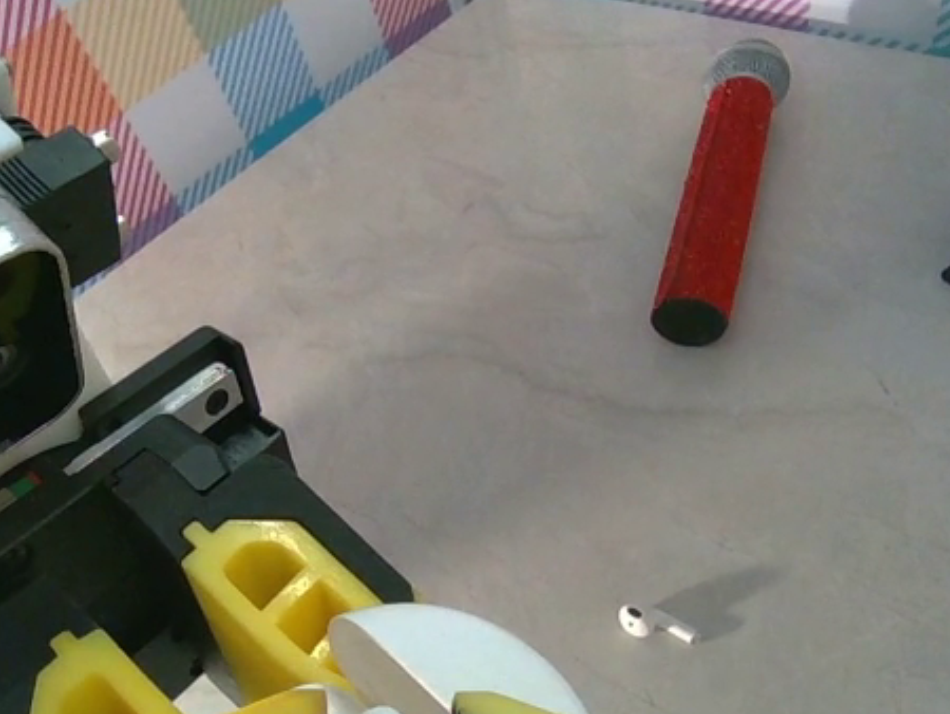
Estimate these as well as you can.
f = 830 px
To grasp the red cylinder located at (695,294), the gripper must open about 0.037 m.
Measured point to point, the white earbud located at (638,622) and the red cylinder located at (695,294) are 0.173 m apart.
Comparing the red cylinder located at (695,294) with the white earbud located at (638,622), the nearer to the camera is the white earbud.
